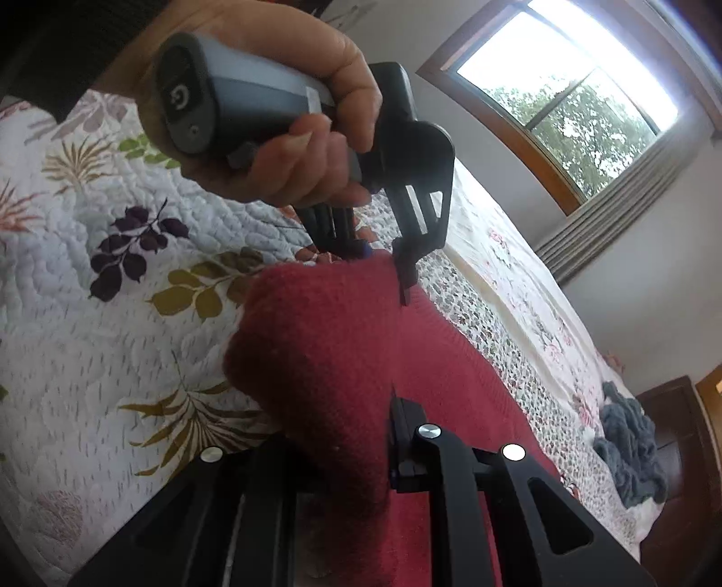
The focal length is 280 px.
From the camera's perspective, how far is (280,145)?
74mm

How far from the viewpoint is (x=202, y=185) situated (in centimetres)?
9.4

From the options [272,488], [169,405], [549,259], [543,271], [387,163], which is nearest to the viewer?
[272,488]

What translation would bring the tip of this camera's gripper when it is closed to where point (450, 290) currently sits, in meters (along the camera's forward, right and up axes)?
(0.252, 0.125, 0.060)

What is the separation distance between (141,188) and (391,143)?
0.182m

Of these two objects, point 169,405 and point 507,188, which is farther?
point 507,188

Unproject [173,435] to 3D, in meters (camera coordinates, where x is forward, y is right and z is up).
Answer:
(0.101, -0.093, -0.063)

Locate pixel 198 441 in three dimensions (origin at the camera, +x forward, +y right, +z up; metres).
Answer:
(0.110, -0.082, -0.068)

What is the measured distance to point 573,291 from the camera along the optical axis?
133.1cm

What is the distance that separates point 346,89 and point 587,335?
1426mm

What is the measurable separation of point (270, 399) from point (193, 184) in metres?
0.203

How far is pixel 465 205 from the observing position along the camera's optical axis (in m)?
0.719

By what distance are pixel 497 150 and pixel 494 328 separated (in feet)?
4.913

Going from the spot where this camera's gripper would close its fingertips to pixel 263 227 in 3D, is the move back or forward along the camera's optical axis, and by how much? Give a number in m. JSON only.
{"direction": "forward", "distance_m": 0.078}

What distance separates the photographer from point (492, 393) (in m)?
0.282

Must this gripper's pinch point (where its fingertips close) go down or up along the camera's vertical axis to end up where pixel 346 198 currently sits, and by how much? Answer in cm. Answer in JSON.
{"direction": "up", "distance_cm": 9.4}

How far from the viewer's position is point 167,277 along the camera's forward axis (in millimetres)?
132

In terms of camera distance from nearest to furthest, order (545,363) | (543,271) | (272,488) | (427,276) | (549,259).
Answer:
(272,488), (427,276), (545,363), (543,271), (549,259)

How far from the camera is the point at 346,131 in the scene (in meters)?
0.106

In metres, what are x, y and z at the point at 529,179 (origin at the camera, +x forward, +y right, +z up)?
(1.318, 1.008, 0.771)

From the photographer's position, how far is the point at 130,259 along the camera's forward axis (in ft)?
0.390

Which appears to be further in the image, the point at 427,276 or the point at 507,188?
the point at 507,188

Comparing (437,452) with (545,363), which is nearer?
(437,452)

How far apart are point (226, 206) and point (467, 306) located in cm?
33.4

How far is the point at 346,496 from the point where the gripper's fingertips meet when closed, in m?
0.066

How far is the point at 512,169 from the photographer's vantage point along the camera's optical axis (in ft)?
4.415

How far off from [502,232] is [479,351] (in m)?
0.701
